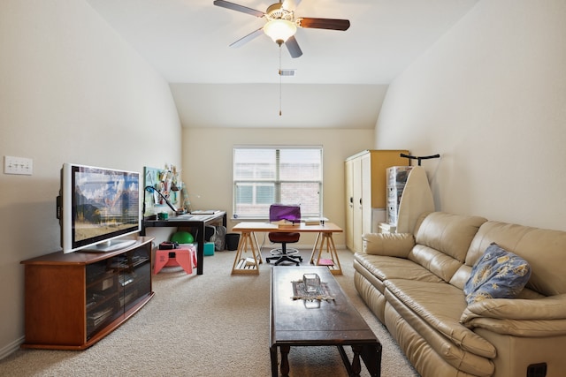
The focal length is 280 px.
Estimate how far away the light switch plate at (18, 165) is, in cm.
206.2
